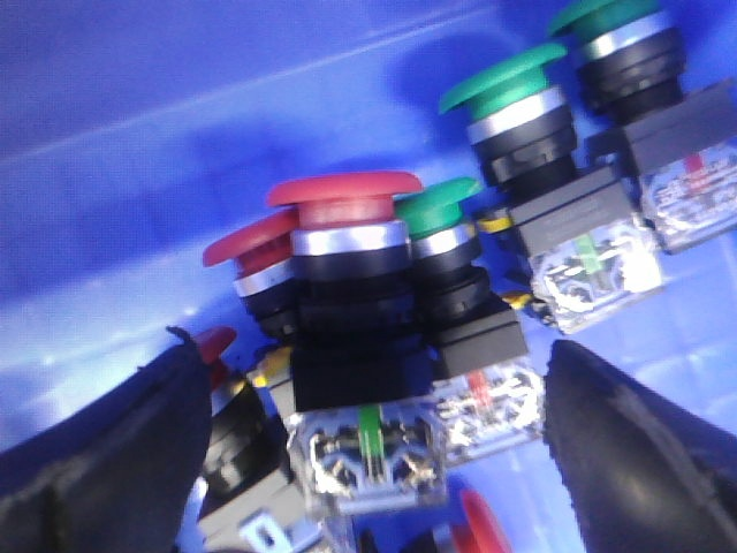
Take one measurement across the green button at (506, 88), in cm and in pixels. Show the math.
Real size ≈ 1.1 cm
Endpoints: (495, 64), (513, 102)
Size in pixels = √((513 - 495)² + (102 - 64)²) = 42 px
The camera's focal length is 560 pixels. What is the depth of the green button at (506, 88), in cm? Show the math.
Distance from the camera = focal length · real size / size in pixels = 560 · 1.1 / 42 = 14.7 cm
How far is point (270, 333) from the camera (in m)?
0.155
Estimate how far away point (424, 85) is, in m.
0.182
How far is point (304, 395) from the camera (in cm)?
12.7
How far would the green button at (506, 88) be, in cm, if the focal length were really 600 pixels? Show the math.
Distance from the camera = focal length · real size / size in pixels = 600 · 1.1 / 42 = 15.7 cm
